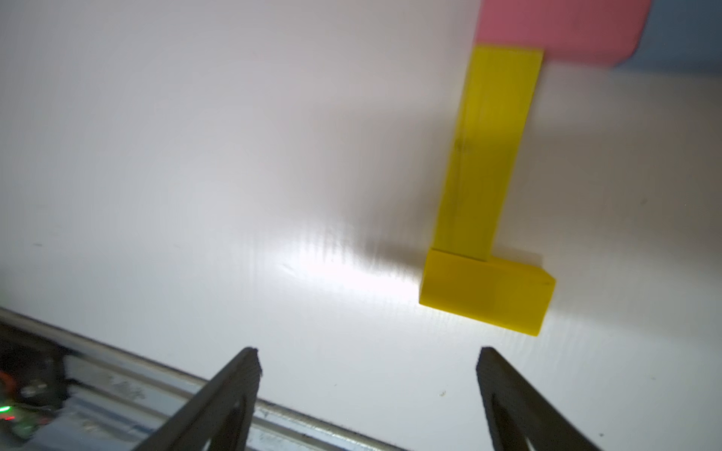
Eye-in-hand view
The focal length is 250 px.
The along-axis distance from the fingertips to the pink block at x=590, y=32 works out to 60 millimetres.
The end effector points straight at the pink block at x=590, y=32 after shifting 89 millimetres right and 107 millimetres up.
In the wrist camera view, aligning the jaws with the short yellow block at x=500, y=292 takes a move of 66 millimetres right and 5 millimetres up.
Ignoring sideways offset, the short yellow block at x=500, y=292 is ahead of the fingertips along the gripper's axis by 34 millimetres.
